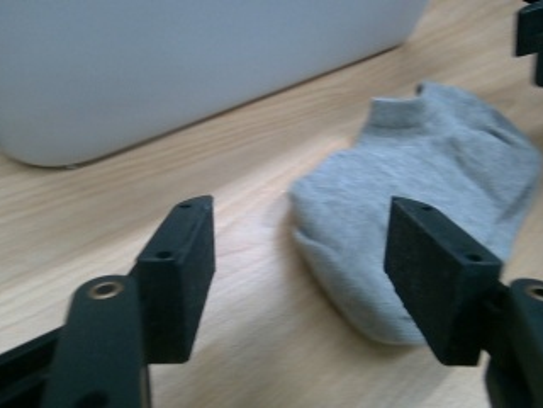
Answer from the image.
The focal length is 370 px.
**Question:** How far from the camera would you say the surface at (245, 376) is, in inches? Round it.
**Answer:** about 5 in

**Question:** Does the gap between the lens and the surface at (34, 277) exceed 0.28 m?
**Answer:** no

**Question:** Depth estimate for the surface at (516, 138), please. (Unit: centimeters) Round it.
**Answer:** about 19 cm

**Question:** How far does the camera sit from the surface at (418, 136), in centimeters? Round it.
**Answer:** about 18 cm

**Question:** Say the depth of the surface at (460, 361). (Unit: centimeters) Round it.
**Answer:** about 7 cm

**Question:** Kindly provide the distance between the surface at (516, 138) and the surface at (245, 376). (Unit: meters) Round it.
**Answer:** about 0.18 m

